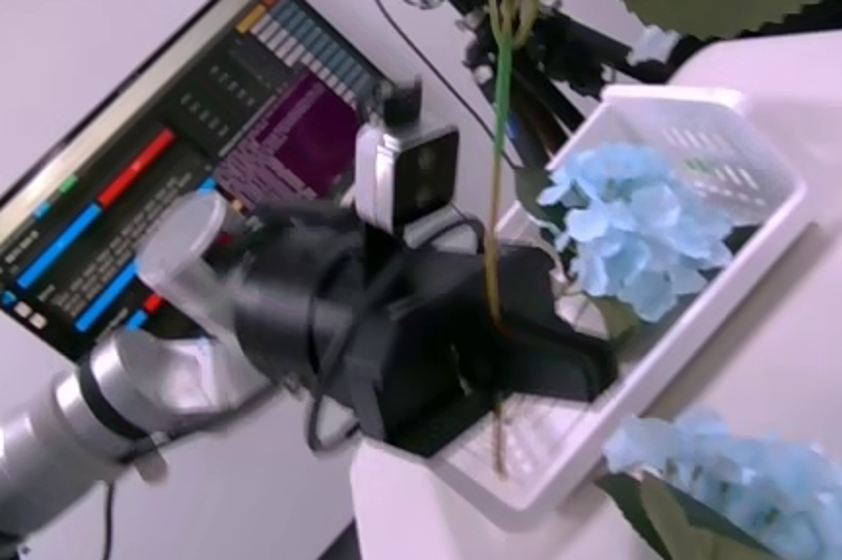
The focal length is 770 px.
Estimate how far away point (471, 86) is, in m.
2.37
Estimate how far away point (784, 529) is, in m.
0.36
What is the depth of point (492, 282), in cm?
31.6
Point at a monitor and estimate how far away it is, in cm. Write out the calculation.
Position in the image: (172, 174)
Opposite edges: (27, 328), (339, 35)
Apparent size = sqrt((339 - 27)^2 + (328 - 35)^2) = 428 px
Real size ≈ 111.3 cm
Distance = focal length * real size / apparent size = 770 * 111.3 / 428 = 200.2 cm
